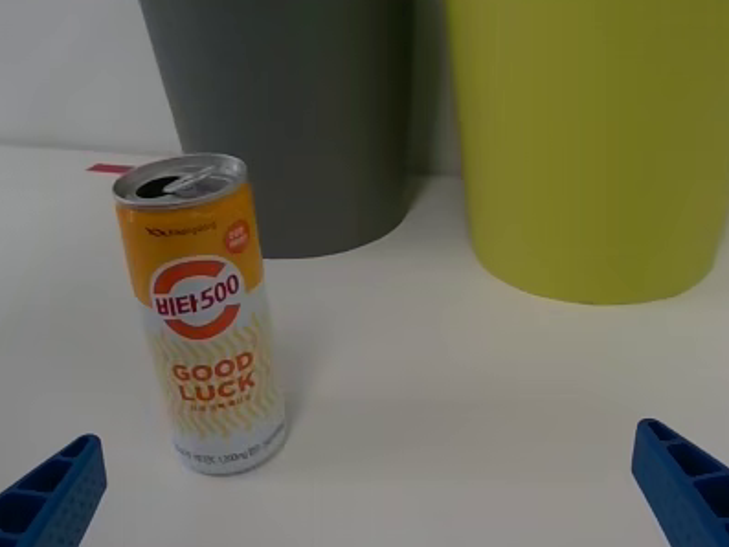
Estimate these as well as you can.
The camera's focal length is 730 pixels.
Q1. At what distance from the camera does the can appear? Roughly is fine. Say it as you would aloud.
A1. two hundred seventy-seven millimetres

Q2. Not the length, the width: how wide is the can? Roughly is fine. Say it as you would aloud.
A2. forty-eight millimetres

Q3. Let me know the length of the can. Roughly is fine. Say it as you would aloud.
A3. one hundred forty millimetres

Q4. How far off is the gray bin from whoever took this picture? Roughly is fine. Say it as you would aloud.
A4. four hundred twenty-seven millimetres

